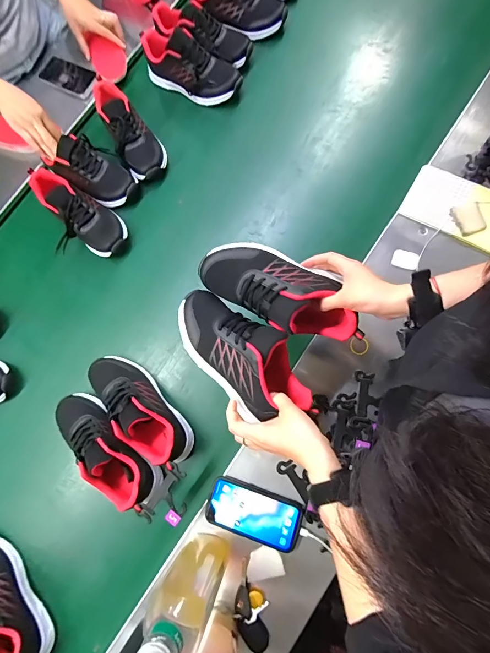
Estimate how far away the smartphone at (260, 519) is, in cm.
54.5
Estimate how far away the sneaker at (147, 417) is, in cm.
60.0
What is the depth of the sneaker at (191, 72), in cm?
74.5
